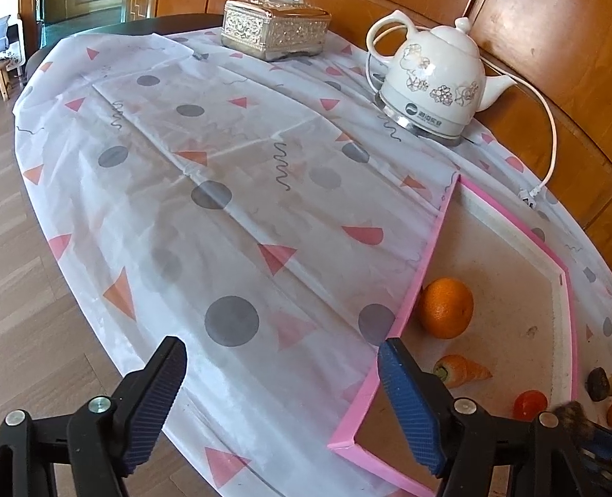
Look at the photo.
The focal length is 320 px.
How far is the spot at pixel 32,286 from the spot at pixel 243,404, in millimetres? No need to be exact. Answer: 790
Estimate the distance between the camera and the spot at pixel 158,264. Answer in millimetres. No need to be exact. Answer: 183
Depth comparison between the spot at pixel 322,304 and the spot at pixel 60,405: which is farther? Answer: spot at pixel 60,405
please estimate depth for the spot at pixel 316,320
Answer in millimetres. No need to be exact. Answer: 189
